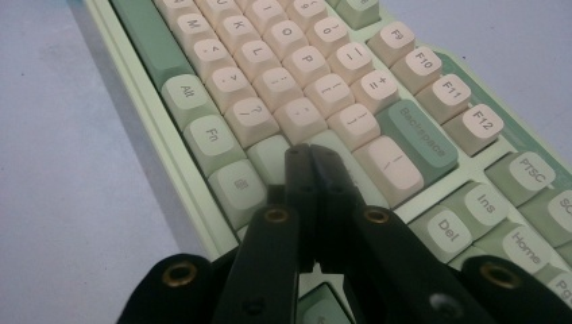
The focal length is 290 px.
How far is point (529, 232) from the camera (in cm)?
10.6
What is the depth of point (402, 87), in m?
0.138
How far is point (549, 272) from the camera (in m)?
0.102
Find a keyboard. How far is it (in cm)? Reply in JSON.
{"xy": [256, 77], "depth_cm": 13.1}
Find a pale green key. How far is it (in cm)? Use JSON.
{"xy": [209, 137], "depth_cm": 11.3}
